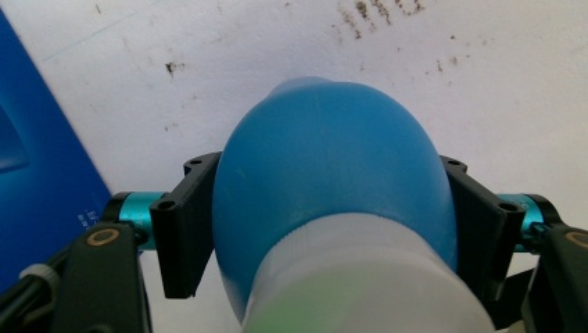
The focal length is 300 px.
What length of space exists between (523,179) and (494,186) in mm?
22

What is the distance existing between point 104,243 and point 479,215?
94 mm

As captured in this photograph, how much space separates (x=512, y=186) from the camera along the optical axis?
228mm

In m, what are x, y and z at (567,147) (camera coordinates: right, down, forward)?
(0.201, -0.014, 0.219)

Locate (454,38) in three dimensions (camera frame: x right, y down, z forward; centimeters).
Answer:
(10.8, -8.6, 20.1)

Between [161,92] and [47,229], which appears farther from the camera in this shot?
[161,92]

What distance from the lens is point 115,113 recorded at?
215mm

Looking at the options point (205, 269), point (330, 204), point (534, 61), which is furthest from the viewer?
point (205, 269)

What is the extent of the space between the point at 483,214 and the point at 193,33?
0.20 metres

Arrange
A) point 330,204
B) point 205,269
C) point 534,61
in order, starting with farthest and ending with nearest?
point 205,269 → point 534,61 → point 330,204

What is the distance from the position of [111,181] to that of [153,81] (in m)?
0.08

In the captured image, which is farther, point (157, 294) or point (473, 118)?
point (157, 294)

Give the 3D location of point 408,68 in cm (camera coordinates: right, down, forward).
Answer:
(7.9, -6.7, 20.6)

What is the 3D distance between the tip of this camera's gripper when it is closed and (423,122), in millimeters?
138

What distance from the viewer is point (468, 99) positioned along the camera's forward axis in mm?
211

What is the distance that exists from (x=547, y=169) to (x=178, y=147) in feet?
0.91

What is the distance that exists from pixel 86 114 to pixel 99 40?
5.2 cm

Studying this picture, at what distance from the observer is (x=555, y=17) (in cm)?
19.8

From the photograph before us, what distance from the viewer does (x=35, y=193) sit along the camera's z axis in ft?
0.56

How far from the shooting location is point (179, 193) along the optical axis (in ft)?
0.28

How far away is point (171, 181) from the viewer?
22.9 cm

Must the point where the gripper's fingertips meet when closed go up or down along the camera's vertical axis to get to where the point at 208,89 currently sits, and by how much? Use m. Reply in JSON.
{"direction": "up", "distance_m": 0.062}

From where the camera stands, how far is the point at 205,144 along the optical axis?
0.22 meters

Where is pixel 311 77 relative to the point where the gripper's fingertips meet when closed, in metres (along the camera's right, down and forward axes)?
(0.002, -0.069, 0.094)

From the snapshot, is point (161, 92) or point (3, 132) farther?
point (161, 92)

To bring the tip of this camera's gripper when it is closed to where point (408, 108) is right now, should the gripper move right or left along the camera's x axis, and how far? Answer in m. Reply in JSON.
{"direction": "right", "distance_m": 0.072}

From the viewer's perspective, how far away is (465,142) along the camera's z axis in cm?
21.9
